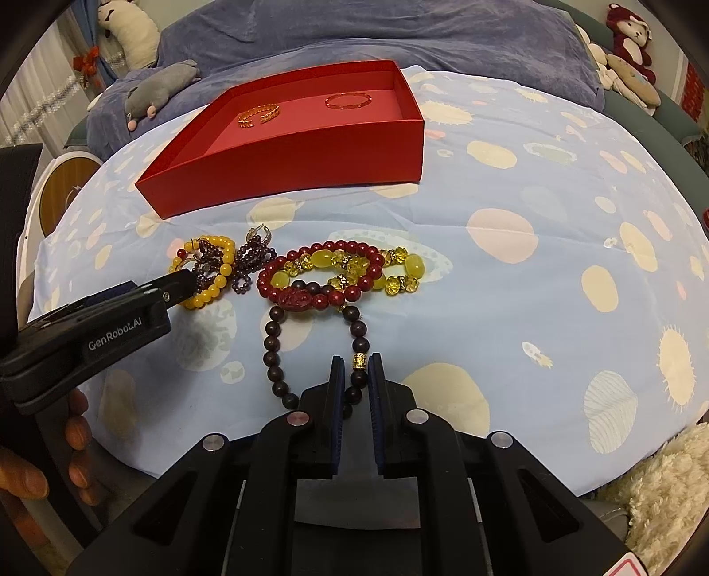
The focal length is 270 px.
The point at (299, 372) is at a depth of 0.128 meters.
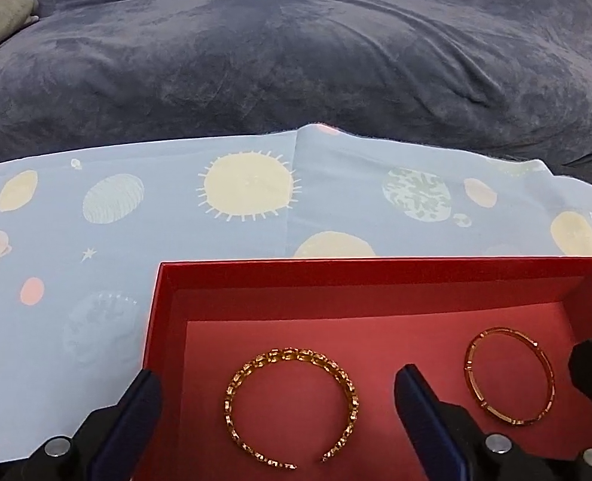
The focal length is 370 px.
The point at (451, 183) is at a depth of 0.255 meters.
